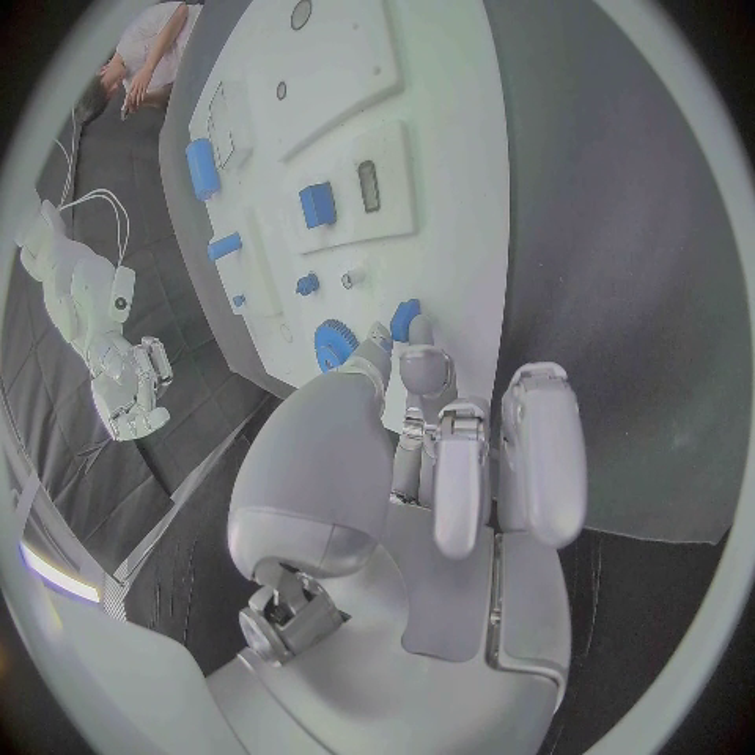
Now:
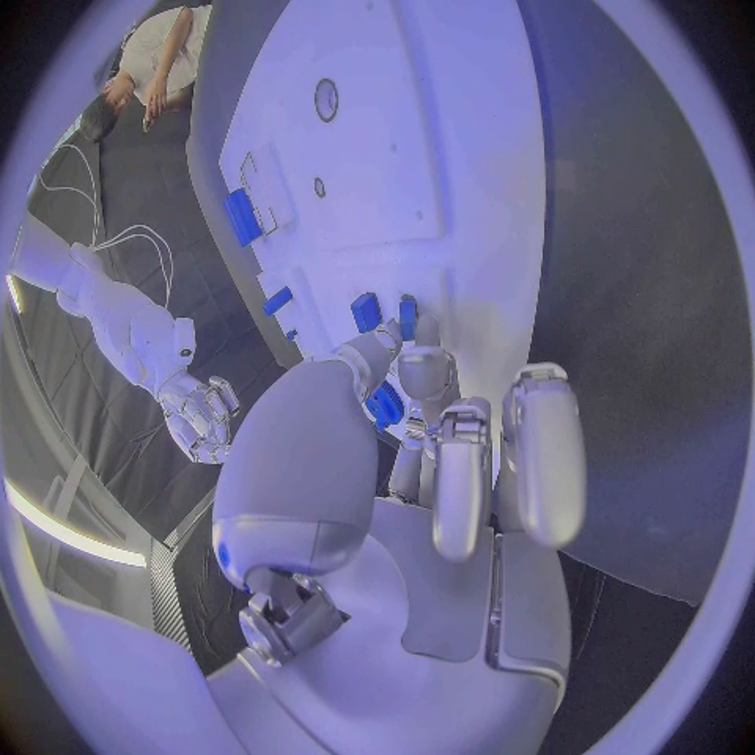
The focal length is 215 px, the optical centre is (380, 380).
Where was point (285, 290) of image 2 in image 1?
[234, 236]
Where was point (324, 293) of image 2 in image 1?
[274, 223]
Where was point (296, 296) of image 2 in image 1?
[245, 242]
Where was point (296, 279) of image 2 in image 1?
[246, 219]
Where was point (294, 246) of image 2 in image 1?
[249, 179]
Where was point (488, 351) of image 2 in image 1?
[459, 206]
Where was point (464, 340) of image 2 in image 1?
[430, 204]
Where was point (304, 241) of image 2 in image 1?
[259, 166]
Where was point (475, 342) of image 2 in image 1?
[443, 200]
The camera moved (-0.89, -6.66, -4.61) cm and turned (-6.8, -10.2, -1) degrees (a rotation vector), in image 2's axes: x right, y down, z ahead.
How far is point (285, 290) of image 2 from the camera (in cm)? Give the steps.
Match in image 1: (234, 236)
Lens distortion: too large to triangulate
Depth by eye ≈ 24.2 cm
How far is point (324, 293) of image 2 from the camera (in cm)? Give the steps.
Match in image 1: (274, 223)
Lens distortion: too large to triangulate
Depth by eye ≈ 21.4 cm
